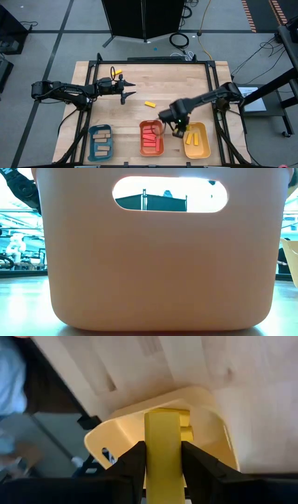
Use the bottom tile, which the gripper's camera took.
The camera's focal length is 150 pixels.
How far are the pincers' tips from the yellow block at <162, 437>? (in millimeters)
14 millimeters
